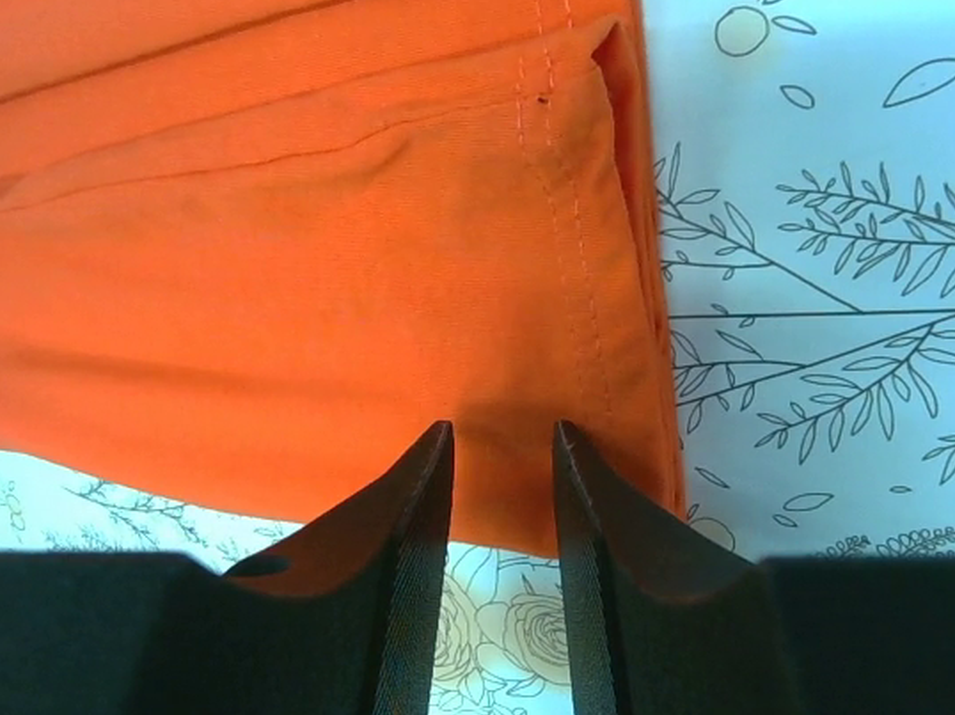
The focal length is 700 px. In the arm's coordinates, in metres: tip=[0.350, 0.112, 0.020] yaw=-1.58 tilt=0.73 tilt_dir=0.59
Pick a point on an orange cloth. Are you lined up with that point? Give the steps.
Orange cloth: pixel (297, 180)
Where the gripper would land if lowered straight down: (519, 422)
Offset right in the image ≈ -0.055 m
Offset up in the image ≈ 0.051 m
Image right, in the arm's axes = (cos(yaw), sin(yaw)) = (cos(-1.58), sin(-1.58)) = (-0.009, -1.000)
Image up, in the arm's axes = (-sin(yaw), cos(yaw)) = (1.000, -0.009)
Move = offset right * image right + offset up * image up = -0.055 * (-0.009, -1.000) + 0.051 * (1.000, -0.009) = (0.051, 0.055) m
Target = tip + move = (0.350, 0.112) + (0.051, 0.055) = (0.401, 0.167) m
Length of the move = sqrt(0.051^2 + 0.055^2) = 0.075 m
Lined up (within 0.02 m)? 0.075 >= 0.02, so no
